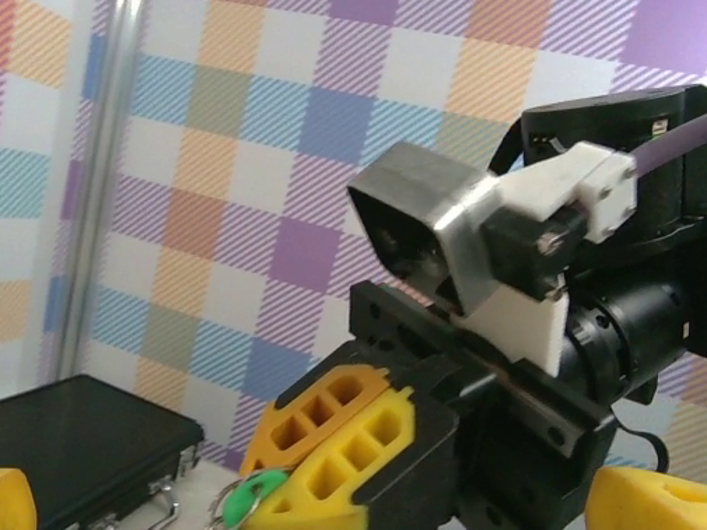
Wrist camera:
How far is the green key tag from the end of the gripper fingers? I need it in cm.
7.4 centimetres.
